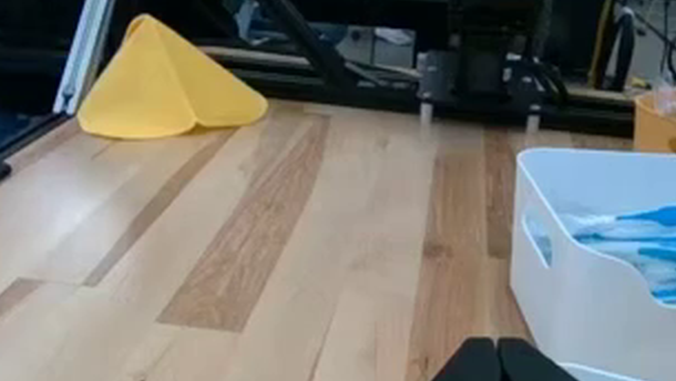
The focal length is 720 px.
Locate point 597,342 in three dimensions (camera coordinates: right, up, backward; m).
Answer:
(0.123, -0.072, -0.326)

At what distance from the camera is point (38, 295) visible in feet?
1.34

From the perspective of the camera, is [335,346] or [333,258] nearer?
[335,346]

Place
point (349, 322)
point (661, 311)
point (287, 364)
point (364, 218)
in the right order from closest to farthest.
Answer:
1. point (661, 311)
2. point (287, 364)
3. point (349, 322)
4. point (364, 218)

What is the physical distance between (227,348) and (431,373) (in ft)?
0.34

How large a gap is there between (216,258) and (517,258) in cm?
18.3

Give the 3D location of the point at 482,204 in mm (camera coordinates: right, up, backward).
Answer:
(111, -11, -545)

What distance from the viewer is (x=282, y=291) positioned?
420 mm

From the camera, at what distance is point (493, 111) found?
0.72m

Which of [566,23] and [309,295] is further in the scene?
[566,23]

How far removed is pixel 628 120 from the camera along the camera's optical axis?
0.72 metres

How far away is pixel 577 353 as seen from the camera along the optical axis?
0.34 metres

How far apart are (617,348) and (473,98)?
0.44 meters

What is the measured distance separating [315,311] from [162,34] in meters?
0.35

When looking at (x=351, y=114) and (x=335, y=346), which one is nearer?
(x=335, y=346)

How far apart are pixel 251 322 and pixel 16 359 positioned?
11.1 cm

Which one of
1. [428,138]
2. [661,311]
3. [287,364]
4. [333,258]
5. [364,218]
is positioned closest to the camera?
[661,311]

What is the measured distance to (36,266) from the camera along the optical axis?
43.5cm

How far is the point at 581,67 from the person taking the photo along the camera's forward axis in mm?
1314

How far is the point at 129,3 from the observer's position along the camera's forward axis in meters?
0.75

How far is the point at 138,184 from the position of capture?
0.55m

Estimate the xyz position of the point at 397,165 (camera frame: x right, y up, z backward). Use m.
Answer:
(0.052, 0.021, -0.613)

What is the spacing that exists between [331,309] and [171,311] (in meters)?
0.09
